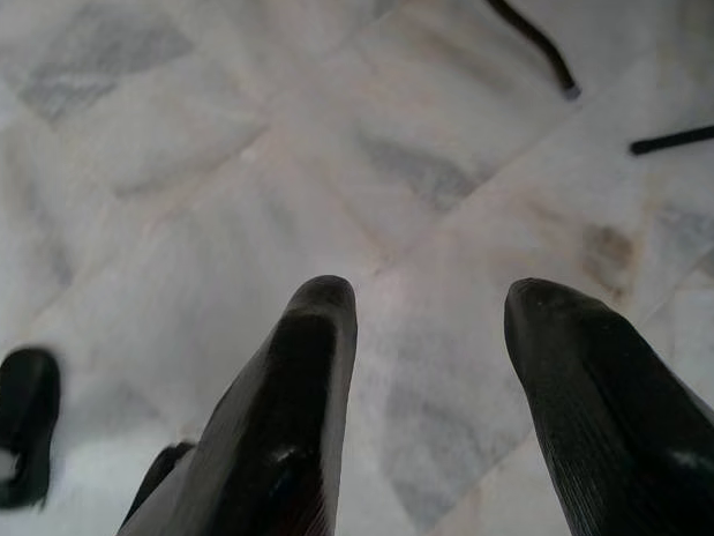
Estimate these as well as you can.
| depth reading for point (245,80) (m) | 0.721 |
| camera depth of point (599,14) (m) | 0.838 |
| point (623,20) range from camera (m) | 0.840 |
